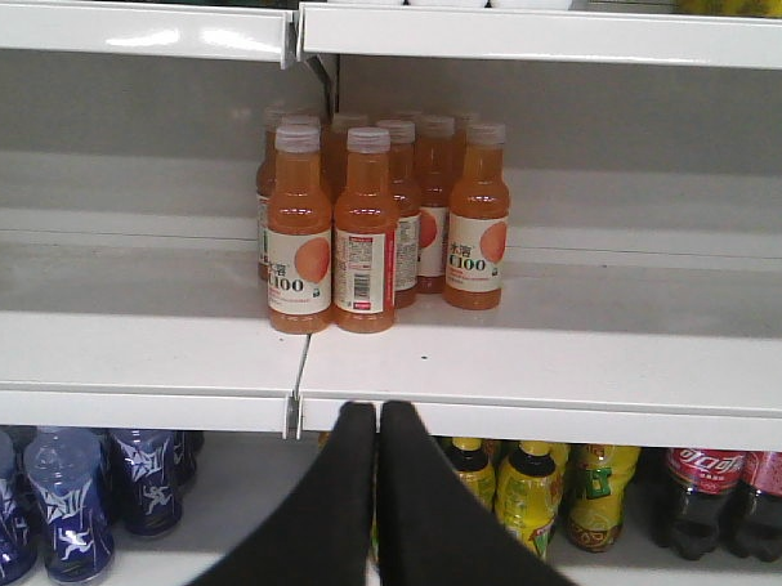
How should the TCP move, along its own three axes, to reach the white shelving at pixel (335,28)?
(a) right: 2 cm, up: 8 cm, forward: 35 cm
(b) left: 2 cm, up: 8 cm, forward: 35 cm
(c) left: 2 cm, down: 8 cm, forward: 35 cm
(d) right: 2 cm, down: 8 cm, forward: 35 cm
(b) left: 2 cm, up: 8 cm, forward: 35 cm
